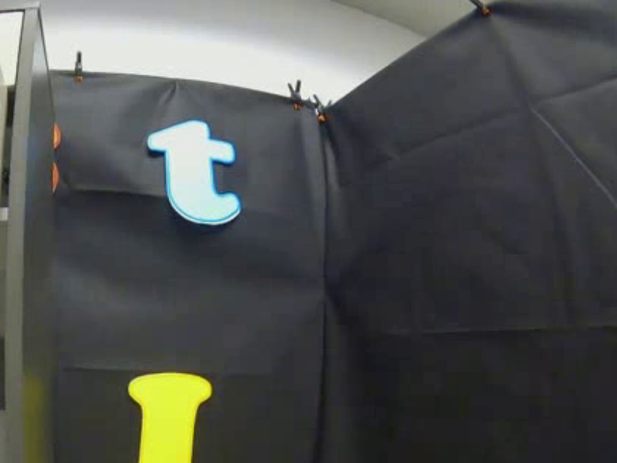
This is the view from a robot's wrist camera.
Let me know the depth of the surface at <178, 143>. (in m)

0.78

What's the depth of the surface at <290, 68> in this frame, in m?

1.02

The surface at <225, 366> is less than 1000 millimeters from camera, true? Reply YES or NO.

YES

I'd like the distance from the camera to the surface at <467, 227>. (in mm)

618

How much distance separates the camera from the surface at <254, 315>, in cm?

75

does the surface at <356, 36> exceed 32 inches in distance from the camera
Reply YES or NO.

YES

